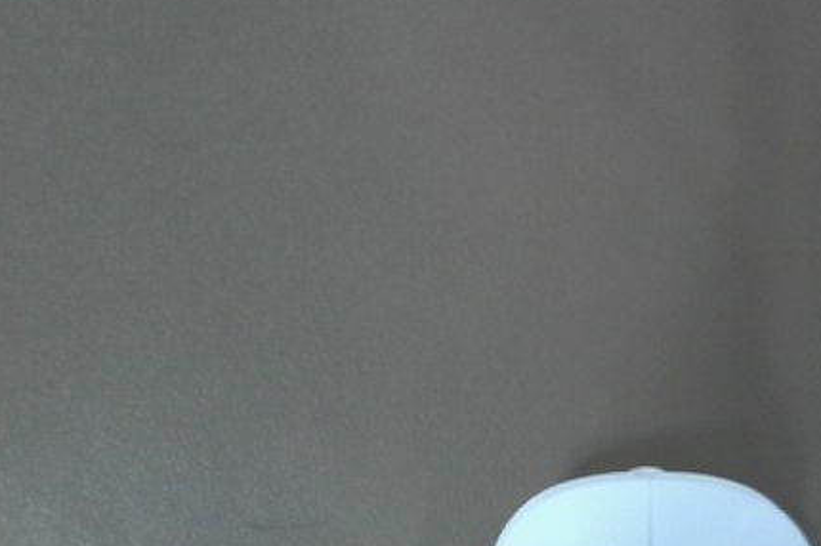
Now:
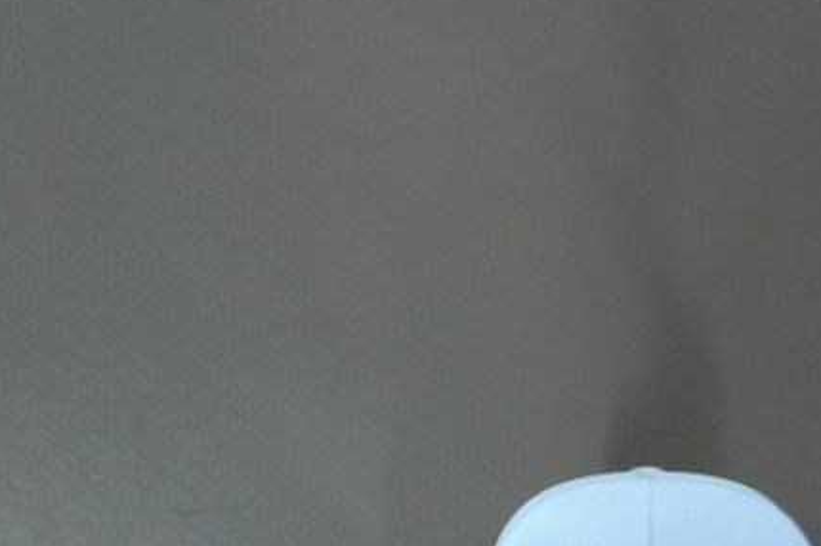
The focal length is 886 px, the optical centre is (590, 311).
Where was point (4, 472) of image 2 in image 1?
[71, 481]
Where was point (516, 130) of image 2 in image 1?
[624, 119]
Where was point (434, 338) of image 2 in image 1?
[531, 344]
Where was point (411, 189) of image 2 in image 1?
[508, 183]
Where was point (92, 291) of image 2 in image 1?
[166, 289]
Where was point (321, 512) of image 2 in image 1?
[407, 530]
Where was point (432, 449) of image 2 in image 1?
[527, 464]
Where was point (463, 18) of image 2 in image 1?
out of view
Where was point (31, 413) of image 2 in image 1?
[100, 418]
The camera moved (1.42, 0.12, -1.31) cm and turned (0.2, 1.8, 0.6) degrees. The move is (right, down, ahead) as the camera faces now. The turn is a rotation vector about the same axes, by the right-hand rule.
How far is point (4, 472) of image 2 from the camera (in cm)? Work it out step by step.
In image 1: (71, 481)
Lens distortion: small
Corrected for the turn = (71, 481) rotated by (-0.2, -1.8, -0.6) degrees = (34, 493)
Parallax in x = 34 - 4 = 30 px
Pixels from centre = 34 - 590 = -556 px
Depth = (focal length × move right - pixels from centre × move ahead) / parallax = (886 × 1.42 - (-556) × (-1.31)) / 30 = (1258.12 - 728.36) / 30 = 529.76 / 30 = 17.7 cm
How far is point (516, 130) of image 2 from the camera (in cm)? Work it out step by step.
In image 1: (624, 119)
Lens distortion: small
Corrected for the turn = (624, 119) rotated by (-0.2, -1.8, -0.6) degrees = (594, 122)
Parallax in x = 594 - 516 = 78 px
Pixels from centre = 594 - 590 = 4 px
Depth = (focal length × move right - pixels from centre × move ahead) / parallax = (886 × 1.42 - 4 × (-1.31)) / 78 = (1258.12 - (-5.24)) / 78 = 1263.36 / 78 = 16.2 cm
